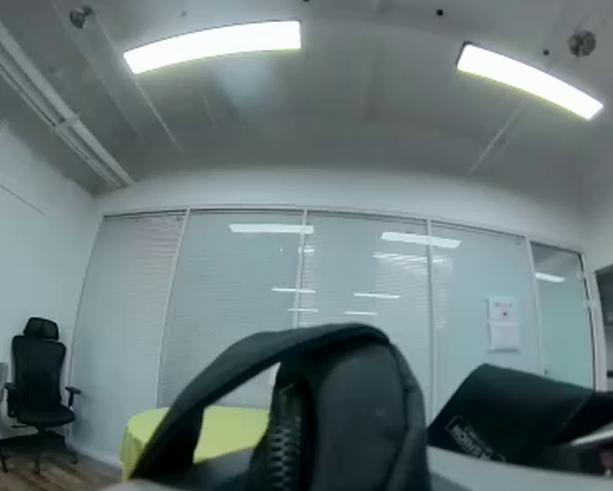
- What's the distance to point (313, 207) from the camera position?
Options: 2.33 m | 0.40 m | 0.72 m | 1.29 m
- 2.33 m
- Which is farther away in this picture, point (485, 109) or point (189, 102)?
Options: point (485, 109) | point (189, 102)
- point (189, 102)
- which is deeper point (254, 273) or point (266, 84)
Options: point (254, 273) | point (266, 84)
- point (266, 84)
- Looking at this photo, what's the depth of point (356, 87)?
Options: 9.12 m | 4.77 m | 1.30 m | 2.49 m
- 2.49 m
